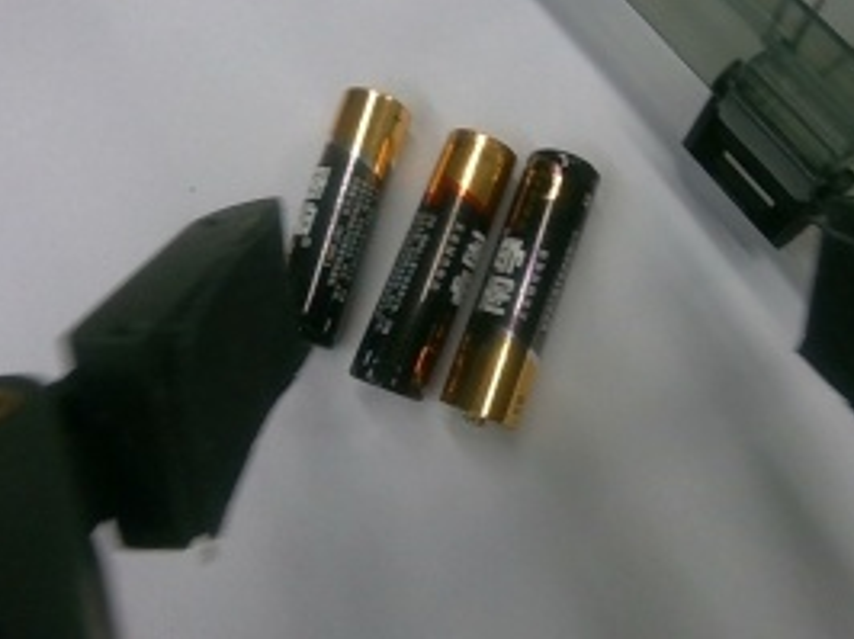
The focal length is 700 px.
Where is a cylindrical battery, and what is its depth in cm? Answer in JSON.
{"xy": [492, 370], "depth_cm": 11.8}
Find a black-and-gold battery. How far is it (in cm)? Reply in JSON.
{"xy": [447, 236], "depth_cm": 12.3}
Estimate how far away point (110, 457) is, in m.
0.07
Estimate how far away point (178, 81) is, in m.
0.15
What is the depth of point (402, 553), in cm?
12.2
